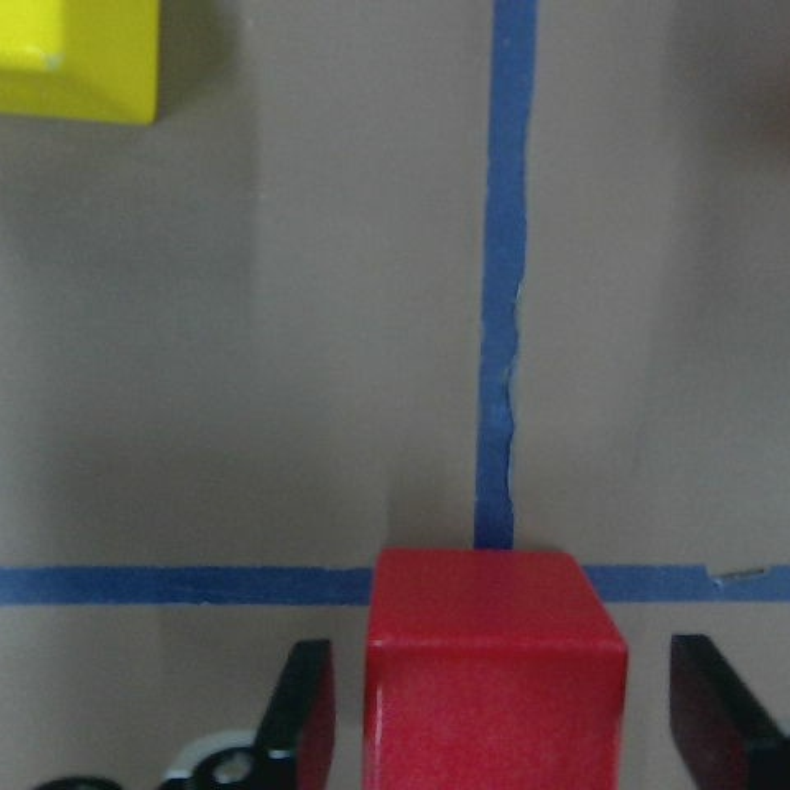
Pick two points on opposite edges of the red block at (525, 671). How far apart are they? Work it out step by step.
Actual size: about 4.8 cm
Endpoints: (367, 669), (624, 673)
Size in pixels = sqrt((624 - 367)^2 + (673 - 669)^2) = 257 px
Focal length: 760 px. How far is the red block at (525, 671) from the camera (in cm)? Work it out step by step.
Distance = focal length * actual size / size in pixels = 760 * 4.8 / 257 = 14.2 cm
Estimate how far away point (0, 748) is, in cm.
19.1
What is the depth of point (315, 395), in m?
0.18
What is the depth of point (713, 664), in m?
0.14
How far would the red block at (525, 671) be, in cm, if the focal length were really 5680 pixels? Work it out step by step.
Distance = focal length * actual size / size in pixels = 5680 * 4.8 / 257 = 106.1 cm
